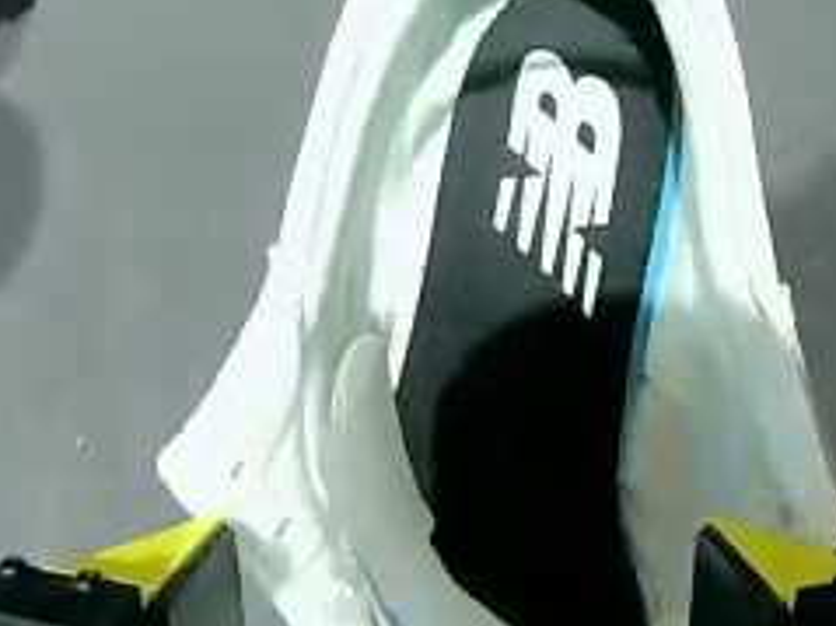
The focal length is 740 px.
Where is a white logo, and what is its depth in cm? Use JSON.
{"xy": [568, 124], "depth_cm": 16.9}
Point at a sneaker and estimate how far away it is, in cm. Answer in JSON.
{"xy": [536, 211], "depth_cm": 17.1}
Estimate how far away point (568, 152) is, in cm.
16.9
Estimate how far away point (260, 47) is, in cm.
22.2
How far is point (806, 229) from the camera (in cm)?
20.9
